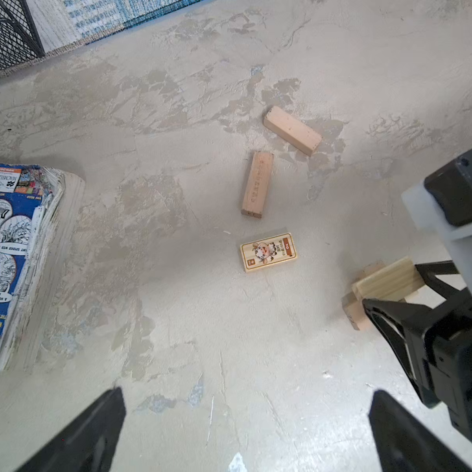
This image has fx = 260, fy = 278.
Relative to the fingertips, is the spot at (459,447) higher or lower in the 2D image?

lower

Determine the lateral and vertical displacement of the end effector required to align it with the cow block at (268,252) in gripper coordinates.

right 2.6 cm; down 6.5 cm

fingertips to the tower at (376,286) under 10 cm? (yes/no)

no

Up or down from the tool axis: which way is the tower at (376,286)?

down

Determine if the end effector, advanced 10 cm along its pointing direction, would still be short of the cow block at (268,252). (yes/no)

yes

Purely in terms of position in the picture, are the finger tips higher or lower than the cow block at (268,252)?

lower

